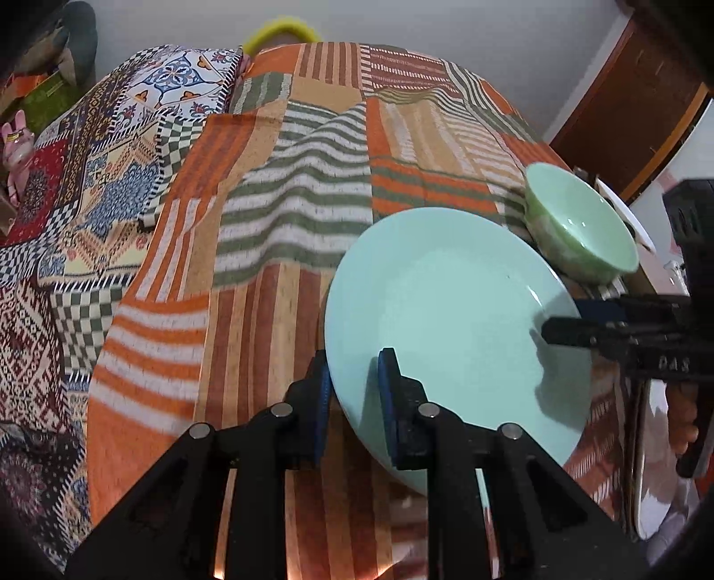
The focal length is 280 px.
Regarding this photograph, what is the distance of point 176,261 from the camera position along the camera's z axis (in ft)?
0.639

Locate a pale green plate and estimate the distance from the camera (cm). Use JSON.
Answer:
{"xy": [451, 312], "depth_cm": 14.5}

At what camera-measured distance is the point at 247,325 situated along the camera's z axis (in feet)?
0.468

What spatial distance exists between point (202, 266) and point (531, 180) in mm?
281

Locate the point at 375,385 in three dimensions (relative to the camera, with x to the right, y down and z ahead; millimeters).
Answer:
(7, 41, 112)

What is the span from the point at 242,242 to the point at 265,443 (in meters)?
0.146

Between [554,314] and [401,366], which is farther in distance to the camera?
[554,314]

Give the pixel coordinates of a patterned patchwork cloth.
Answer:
(89, 188)

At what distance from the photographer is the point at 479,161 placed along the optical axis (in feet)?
0.842

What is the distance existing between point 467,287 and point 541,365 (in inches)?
2.86

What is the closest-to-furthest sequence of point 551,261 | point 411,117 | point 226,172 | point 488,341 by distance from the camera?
point 488,341 → point 551,261 → point 226,172 → point 411,117

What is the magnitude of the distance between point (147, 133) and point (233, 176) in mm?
190

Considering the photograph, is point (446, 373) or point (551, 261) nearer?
point (446, 373)

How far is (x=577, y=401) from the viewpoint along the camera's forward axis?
0.124 m

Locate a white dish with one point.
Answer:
(629,214)

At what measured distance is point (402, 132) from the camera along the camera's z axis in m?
0.257

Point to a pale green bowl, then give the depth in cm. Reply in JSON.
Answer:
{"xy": [580, 223], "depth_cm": 22.2}

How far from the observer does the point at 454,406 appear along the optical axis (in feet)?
0.400

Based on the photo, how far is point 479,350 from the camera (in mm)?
140

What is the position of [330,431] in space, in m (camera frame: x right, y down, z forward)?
(-0.012, 0.064, 0.110)

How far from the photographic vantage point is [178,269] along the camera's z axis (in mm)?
190
